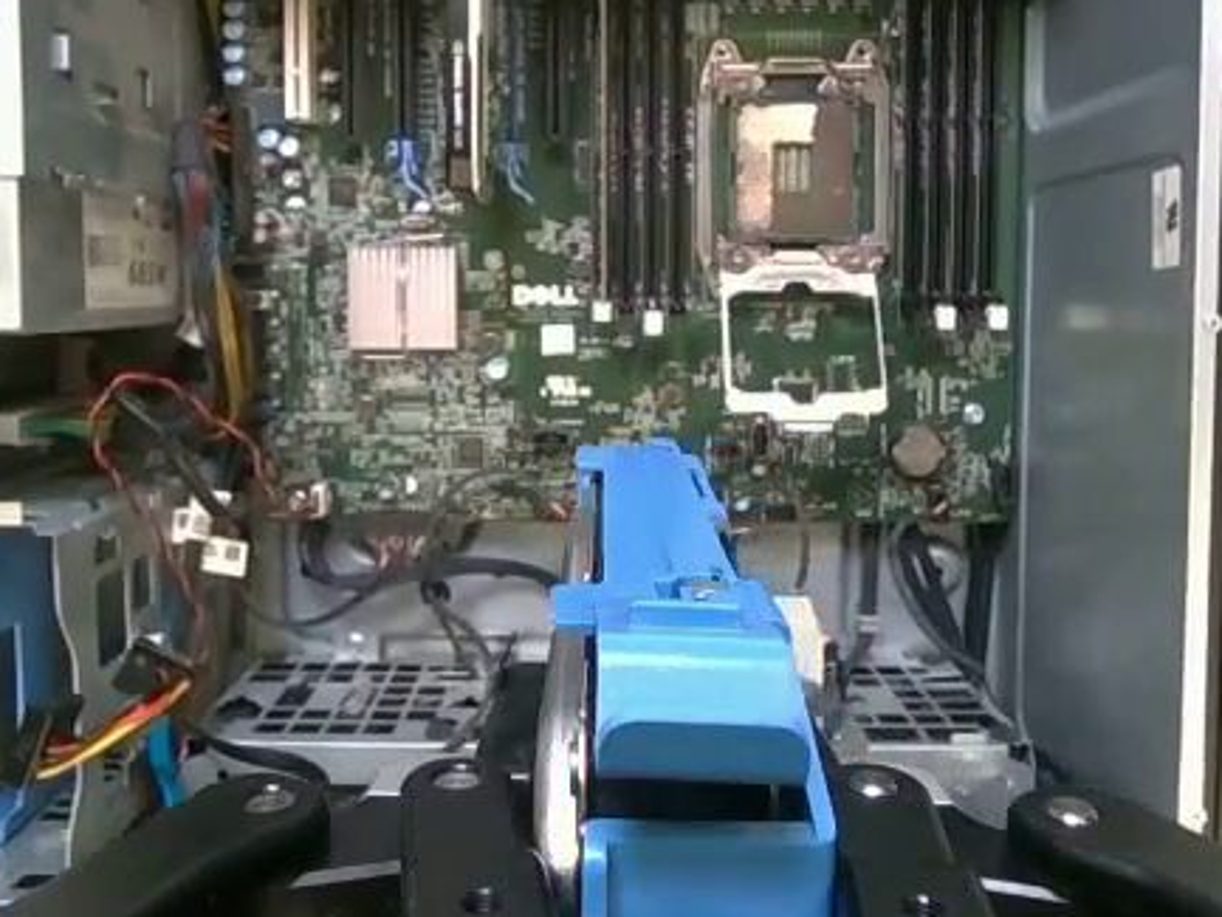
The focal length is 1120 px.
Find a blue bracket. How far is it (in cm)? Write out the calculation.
Position in the image: (698, 907)
Edge pixels: (594, 729), (808, 712)
Size in the image = √((808 - 594)² + (729 - 712)²) = 215 px
Real size ≈ 2.0 cm
Distance = focal length × real size / size in the image = 1120 × 2.0 / 215 = 10.4 cm
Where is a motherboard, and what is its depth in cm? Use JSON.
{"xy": [627, 94], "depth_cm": 44.8}
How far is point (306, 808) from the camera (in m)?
0.107
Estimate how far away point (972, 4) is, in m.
0.446
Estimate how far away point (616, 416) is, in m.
0.460
